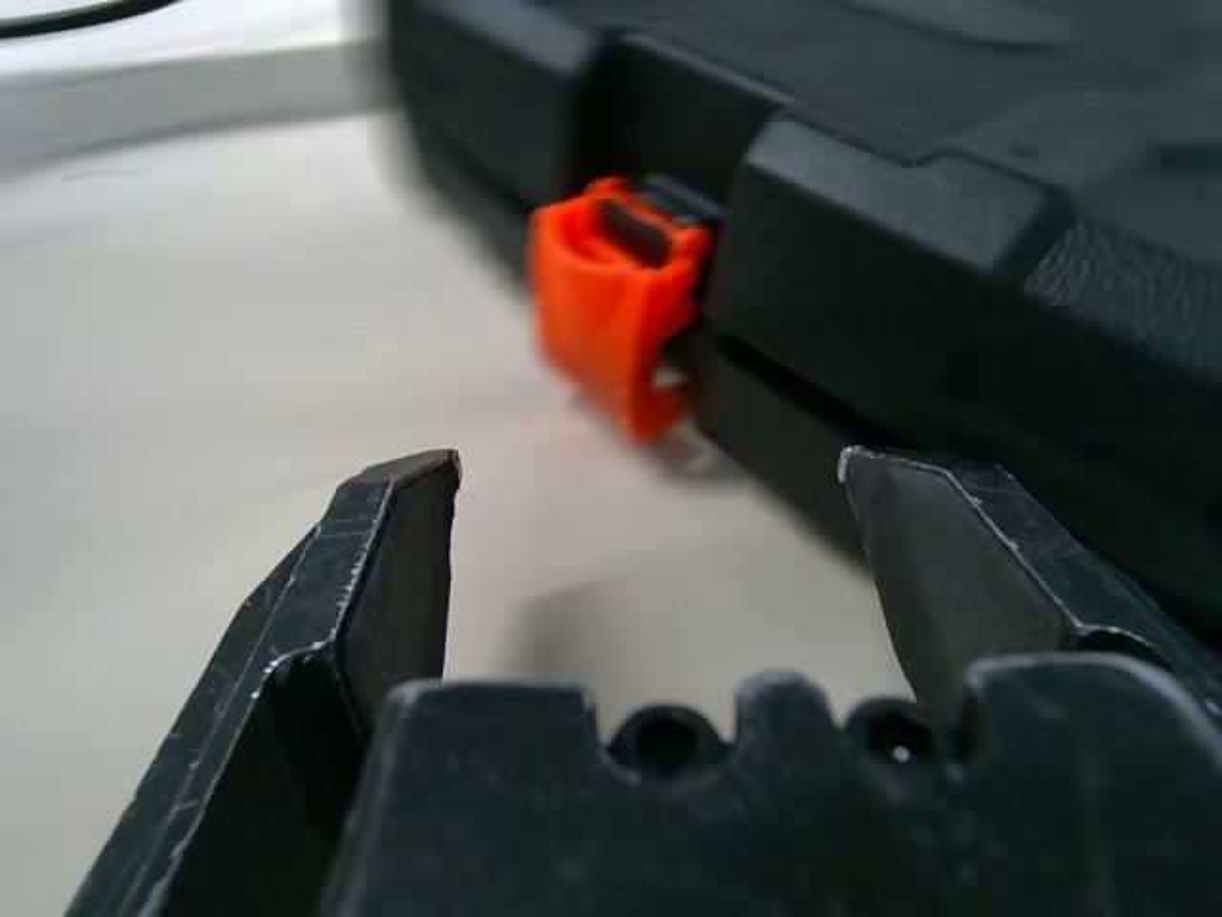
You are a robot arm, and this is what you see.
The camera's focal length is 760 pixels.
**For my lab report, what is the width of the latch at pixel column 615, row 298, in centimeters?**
The latch at pixel column 615, row 298 is approximately 3 centimeters in width.

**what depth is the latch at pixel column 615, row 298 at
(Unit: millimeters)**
Along the camera's viewing axis, the latch at pixel column 615, row 298 is 118 millimeters out.

